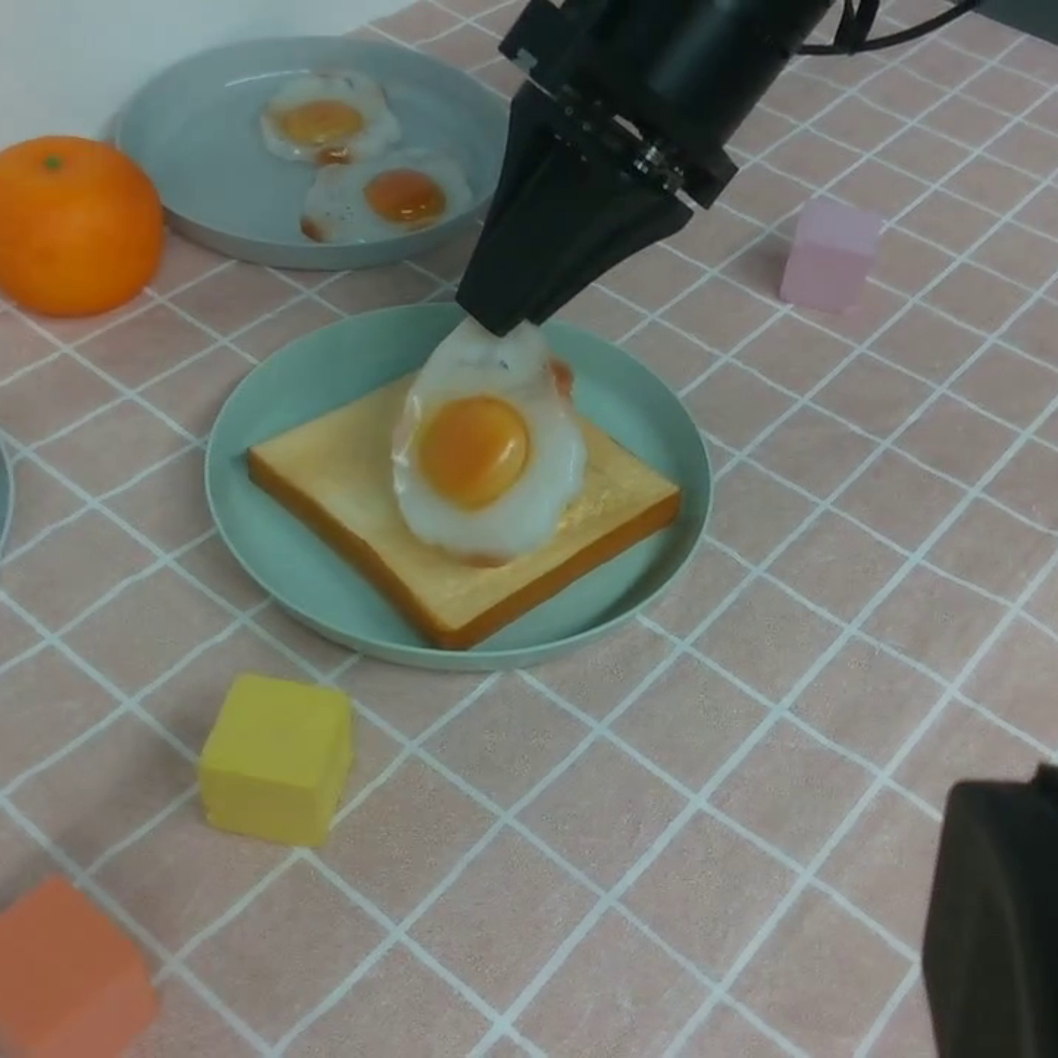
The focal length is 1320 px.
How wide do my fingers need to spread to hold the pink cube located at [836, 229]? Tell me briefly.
Somewhere near 1.6 inches.
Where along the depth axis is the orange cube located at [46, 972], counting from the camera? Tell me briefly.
I'd estimate 13.5 inches.
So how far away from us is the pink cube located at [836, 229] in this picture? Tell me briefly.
26.2 inches, roughly.
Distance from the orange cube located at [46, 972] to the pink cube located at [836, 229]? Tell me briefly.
I get 19.8 inches.
